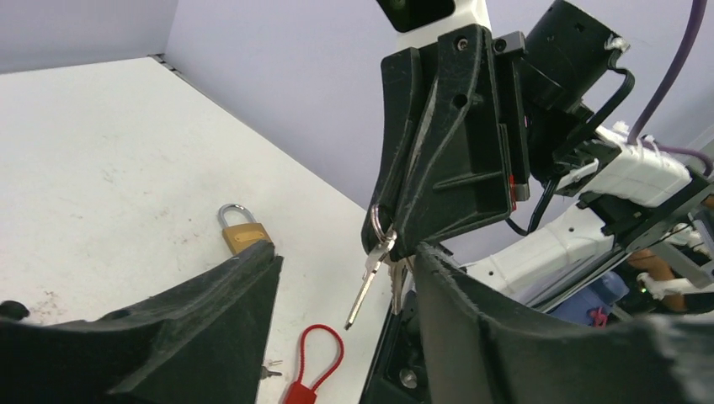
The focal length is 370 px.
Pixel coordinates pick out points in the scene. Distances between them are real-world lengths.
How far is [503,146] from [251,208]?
19.91 inches

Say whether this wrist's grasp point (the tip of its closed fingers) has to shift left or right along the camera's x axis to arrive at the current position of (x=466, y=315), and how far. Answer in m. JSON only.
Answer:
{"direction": "right", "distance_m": 0.029}

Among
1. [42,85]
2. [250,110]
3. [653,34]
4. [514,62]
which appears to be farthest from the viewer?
[250,110]

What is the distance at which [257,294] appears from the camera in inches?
4.85

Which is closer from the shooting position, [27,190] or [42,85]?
[27,190]

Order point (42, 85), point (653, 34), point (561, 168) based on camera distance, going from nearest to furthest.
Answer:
point (561, 168)
point (42, 85)
point (653, 34)

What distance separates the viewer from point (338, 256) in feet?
2.137

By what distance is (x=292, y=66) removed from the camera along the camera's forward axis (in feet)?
2.544

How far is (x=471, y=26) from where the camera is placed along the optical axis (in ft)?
0.586

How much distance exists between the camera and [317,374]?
46.9cm

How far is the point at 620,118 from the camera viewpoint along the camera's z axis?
67.5cm

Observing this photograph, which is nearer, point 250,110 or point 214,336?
point 214,336

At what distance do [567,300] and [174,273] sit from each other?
772mm

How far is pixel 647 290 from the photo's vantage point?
4.017 feet

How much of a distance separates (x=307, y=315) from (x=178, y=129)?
0.420 meters

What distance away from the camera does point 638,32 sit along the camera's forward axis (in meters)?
0.623

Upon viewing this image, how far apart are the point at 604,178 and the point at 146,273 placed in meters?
0.525

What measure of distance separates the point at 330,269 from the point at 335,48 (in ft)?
1.450

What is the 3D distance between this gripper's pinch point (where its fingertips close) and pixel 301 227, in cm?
51.4

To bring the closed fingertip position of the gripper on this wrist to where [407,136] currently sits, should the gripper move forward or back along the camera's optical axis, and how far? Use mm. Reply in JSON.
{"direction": "forward", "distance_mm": 35}

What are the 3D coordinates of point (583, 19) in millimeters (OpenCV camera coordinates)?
(142, -115, 223)

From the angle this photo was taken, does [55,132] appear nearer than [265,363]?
No

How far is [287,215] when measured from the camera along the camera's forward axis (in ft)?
2.169

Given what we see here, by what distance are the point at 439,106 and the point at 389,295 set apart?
20.36 inches

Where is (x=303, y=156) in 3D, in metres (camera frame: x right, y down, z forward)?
(-0.121, -0.116, 0.855)

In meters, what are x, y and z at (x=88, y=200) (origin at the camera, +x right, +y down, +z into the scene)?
(-0.349, -0.008, 0.473)

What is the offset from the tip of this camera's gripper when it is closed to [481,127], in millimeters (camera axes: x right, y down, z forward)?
(70, -58, 38)
